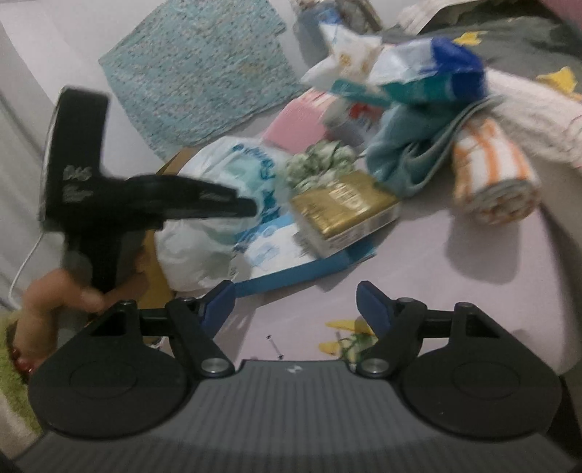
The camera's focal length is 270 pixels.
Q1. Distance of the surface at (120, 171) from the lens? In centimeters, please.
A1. About 150 cm

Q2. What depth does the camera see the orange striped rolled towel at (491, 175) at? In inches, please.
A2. About 4 in

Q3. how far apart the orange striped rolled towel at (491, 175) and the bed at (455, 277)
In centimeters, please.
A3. About 7 cm

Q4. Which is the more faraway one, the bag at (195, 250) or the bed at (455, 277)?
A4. The bag

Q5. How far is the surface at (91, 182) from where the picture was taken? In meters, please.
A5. About 0.12 m

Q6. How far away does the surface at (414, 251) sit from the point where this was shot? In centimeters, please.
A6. About 18 cm

